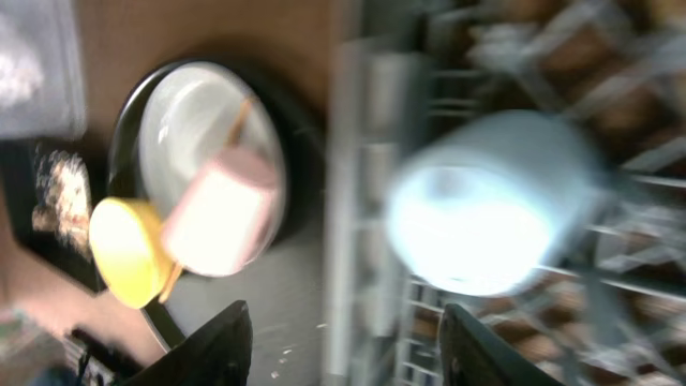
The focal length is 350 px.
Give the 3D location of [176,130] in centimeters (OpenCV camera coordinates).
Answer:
(-16.6, -6.3, 35.2)

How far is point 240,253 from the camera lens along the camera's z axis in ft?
0.917

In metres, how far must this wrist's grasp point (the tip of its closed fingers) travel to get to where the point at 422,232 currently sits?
0.053

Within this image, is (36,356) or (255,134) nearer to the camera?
(255,134)

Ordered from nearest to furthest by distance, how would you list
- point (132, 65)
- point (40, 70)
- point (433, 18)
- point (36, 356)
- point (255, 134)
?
point (433, 18) < point (255, 134) < point (132, 65) < point (40, 70) < point (36, 356)

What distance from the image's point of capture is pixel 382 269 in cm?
19.6

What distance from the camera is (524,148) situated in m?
0.129

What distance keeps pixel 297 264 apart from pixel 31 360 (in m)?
0.841

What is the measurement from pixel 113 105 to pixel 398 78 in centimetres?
39.0

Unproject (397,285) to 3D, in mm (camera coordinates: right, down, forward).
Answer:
(36, 59, 217)

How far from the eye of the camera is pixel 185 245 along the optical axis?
26.7cm

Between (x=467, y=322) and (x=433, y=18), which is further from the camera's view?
(x=433, y=18)

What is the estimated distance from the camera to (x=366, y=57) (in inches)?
5.55

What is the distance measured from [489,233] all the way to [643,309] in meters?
0.135

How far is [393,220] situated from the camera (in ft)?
0.466

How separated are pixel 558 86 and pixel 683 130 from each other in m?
0.056

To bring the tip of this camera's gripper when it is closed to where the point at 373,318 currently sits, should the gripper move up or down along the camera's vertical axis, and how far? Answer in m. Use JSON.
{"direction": "down", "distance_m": 0.040}

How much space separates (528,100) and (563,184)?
0.258ft

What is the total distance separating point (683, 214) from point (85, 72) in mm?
573

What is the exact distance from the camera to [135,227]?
14.05 inches

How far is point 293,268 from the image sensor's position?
31.3cm

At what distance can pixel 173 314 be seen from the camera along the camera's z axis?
437mm

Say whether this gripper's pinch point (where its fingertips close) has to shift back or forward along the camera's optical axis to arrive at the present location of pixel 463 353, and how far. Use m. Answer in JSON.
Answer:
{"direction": "back", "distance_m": 0.019}

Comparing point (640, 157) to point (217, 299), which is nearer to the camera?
point (640, 157)

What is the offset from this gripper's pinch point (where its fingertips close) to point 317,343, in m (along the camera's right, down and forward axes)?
(-0.020, 0.103, 0.221)

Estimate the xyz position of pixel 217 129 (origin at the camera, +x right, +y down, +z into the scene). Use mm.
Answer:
(-115, -59, 325)

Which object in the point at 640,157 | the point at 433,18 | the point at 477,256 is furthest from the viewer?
the point at 433,18
